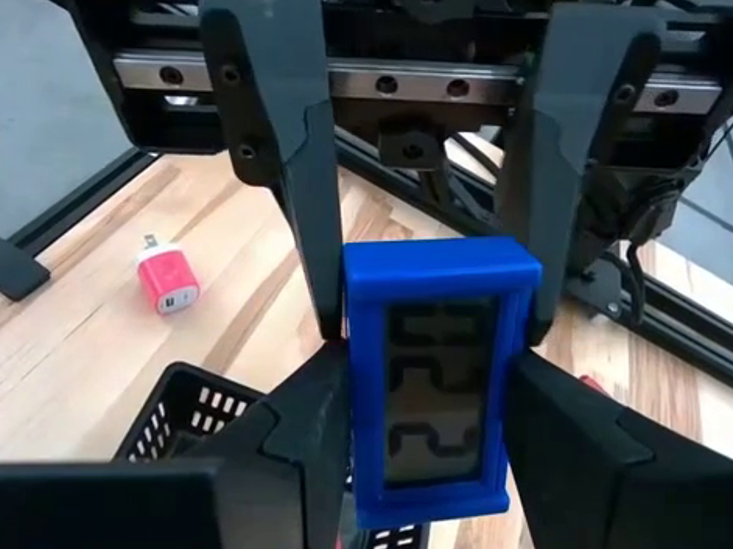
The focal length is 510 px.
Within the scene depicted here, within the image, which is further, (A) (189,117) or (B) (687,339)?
(B) (687,339)

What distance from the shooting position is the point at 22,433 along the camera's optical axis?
266mm

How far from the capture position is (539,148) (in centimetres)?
10.6

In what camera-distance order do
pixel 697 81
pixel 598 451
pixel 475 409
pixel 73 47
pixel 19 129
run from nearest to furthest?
pixel 598 451 < pixel 475 409 < pixel 697 81 < pixel 19 129 < pixel 73 47

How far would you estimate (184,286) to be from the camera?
1.051 feet

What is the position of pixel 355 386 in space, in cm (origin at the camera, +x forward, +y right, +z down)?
(9.3, -0.2, 2.1)

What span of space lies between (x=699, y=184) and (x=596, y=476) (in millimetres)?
3701

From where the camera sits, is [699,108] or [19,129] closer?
[699,108]

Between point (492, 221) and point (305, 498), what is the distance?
1.476ft

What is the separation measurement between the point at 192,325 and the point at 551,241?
0.284 m

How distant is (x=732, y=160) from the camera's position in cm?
356.2

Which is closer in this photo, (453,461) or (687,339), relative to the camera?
(453,461)

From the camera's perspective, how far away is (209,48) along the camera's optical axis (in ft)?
0.401

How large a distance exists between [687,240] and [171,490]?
3.114 metres

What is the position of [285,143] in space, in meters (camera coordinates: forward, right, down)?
(0.107, -0.017, -0.028)

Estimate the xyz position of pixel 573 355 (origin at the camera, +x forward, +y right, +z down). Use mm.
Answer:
(450, 187, 73)

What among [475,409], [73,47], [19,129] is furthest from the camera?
[73,47]

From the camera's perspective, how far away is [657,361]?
486 mm

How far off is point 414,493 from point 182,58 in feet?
0.413

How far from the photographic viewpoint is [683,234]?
2646mm

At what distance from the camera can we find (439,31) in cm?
13.5

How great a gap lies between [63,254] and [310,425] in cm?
32.8

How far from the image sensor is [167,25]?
0.139m
